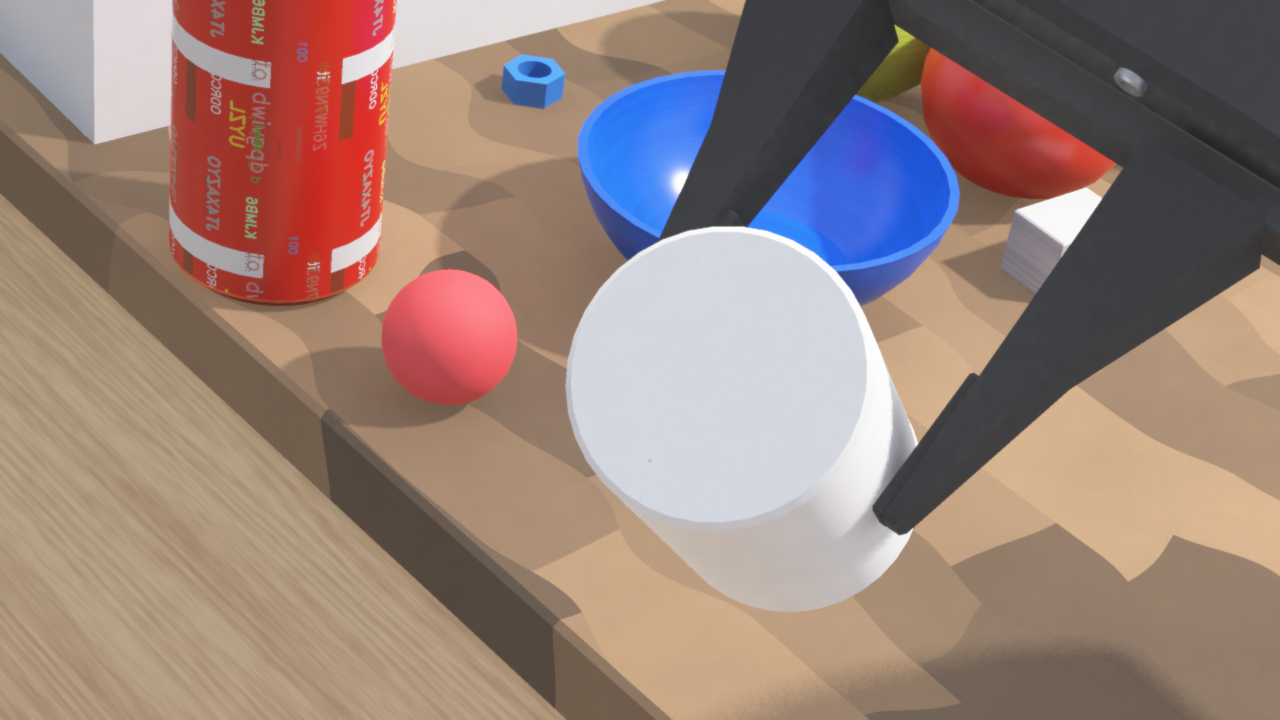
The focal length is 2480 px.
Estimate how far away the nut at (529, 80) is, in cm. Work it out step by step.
True size ≈ 2.2 cm
Edges: (503, 77), (563, 86)
Apparent size = sqrt((563 - 503)^2 + (86 - 77)^2) = 61 px
Depth = focal length * true size / apparent size = 2480 * 2.2 / 61 = 89.4 cm
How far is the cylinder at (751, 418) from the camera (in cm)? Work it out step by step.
True size ≈ 4.0 cm
Edges: (648, 526), (859, 307)
Apparent size = sqrt((859 - 648)^2 + (526 - 307)^2) = 304 px
Depth = focal length * true size / apparent size = 2480 * 4.0 / 304 = 32.6 cm
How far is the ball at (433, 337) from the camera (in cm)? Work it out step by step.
True size ≈ 3.9 cm
Edges: (381, 337), (516, 337)
Apparent size = 516 - 381 = 135 px
Depth = focal length * true size / apparent size = 2480 * 3.9 / 135 = 71.6 cm
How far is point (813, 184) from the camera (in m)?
0.839
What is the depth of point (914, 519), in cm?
35.5
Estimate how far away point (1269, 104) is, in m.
0.340
